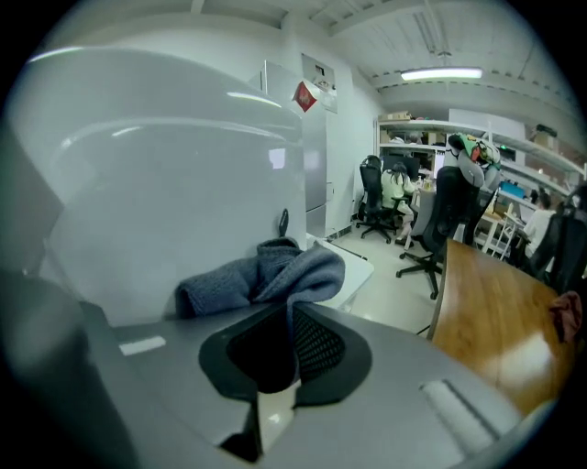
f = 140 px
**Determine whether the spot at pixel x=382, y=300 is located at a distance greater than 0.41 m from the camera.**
Yes.

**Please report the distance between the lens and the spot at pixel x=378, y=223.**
Roughly 1.89 m.

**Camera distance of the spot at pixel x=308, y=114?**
Roughly 0.66 m.

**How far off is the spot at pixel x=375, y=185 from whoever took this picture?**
Roughly 1.48 m.

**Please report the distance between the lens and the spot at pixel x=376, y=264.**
Roughly 1.34 m.

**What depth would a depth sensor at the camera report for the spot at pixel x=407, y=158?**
Roughly 1.57 m.

